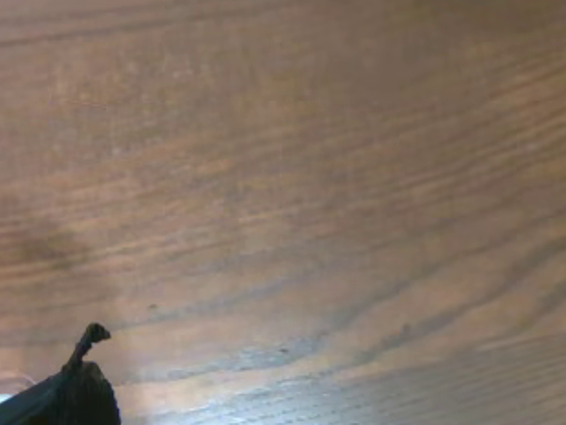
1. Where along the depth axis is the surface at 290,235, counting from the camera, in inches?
About 12.0 inches.
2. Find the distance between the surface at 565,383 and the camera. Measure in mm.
Maybe 284 millimetres.
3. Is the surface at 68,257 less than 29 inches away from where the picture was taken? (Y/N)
Y
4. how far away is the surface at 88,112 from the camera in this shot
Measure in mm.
I'd say 322 millimetres.
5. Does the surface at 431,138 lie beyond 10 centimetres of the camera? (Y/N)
Y
